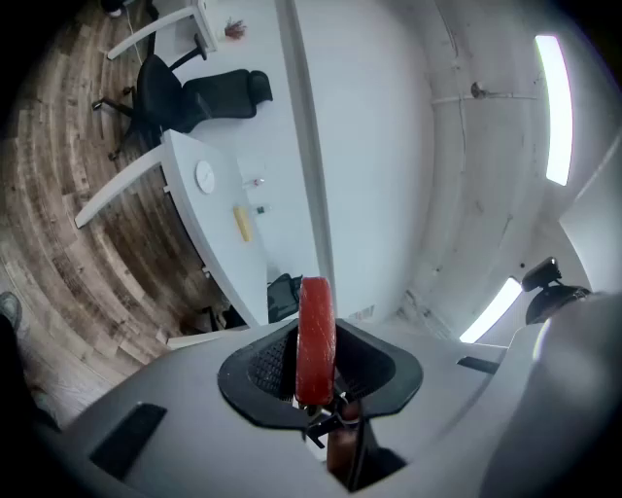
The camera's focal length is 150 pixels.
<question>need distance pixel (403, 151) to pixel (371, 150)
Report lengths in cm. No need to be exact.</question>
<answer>Looks like 46 cm.</answer>
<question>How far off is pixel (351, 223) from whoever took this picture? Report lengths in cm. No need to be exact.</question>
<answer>Maybe 161 cm.</answer>
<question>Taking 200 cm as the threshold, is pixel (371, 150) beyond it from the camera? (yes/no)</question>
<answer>No.</answer>
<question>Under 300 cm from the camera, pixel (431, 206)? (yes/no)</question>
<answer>Yes.</answer>
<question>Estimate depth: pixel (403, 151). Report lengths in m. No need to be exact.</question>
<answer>About 1.33 m from the camera.</answer>
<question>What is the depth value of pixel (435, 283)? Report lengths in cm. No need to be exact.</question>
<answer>About 204 cm.</answer>
